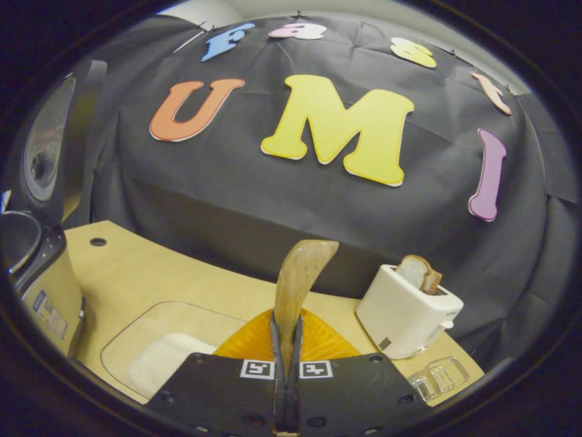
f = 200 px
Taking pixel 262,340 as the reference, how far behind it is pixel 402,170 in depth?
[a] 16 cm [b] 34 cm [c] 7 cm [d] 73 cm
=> b
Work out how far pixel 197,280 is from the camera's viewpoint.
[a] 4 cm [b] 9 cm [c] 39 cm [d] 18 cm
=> c
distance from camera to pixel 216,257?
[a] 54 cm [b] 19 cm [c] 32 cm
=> a
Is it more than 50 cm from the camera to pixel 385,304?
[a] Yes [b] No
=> b
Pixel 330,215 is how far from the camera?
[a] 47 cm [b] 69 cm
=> a
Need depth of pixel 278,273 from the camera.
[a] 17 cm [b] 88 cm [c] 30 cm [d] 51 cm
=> d
